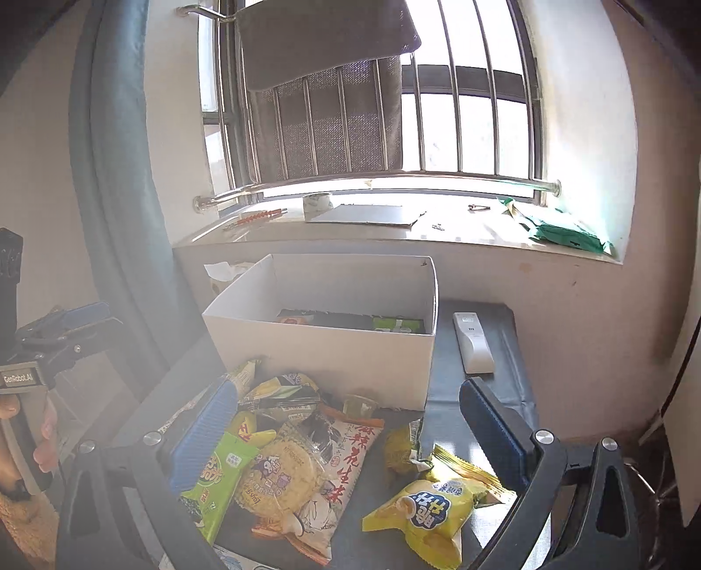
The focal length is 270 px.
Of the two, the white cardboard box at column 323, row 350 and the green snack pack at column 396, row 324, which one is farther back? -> green snack pack
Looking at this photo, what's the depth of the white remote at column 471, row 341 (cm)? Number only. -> 36.5
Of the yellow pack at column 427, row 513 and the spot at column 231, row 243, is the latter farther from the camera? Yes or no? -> yes
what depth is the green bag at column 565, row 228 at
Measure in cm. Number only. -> 42.8
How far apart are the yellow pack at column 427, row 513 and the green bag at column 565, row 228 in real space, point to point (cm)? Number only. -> 59.6
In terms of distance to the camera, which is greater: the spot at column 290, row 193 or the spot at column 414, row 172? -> spot at column 290, row 193
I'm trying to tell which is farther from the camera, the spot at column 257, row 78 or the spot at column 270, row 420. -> spot at column 257, row 78
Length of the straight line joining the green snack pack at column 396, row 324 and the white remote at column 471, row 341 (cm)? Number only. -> 13.0
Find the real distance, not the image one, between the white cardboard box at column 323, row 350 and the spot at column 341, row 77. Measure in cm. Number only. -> 90.5
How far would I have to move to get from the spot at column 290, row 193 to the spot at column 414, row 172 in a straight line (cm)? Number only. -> 55.7
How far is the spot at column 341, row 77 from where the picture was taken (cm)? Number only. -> 67.9
